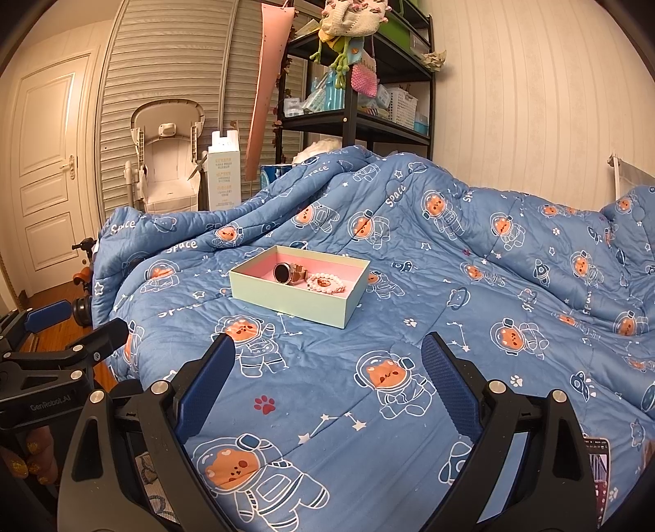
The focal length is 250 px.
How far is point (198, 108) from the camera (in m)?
1.202
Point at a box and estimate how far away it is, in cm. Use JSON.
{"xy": [224, 157], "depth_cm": 73.3}
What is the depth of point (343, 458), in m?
0.166
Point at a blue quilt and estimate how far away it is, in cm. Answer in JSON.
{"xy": [328, 427], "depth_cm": 19.7}
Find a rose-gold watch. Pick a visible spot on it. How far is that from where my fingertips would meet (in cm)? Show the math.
Where the fingertips would meet: pixel (328, 333), depth: about 12.9 cm
Rose-gold watch: pixel (285, 272), depth: about 44.5 cm
Forward = object depth - fingertip depth = 44.5 - 12.9 = 31.6 cm
Right of the fingertips: about -7.4 cm
Down from the fingertips: about -2.2 cm
Distance = sqrt(forward^2 + right^2 + down^2) = sqrt(31.6^2 + (-7.4)^2 + (-2.2)^2) = 32.5 cm
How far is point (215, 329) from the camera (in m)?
0.313
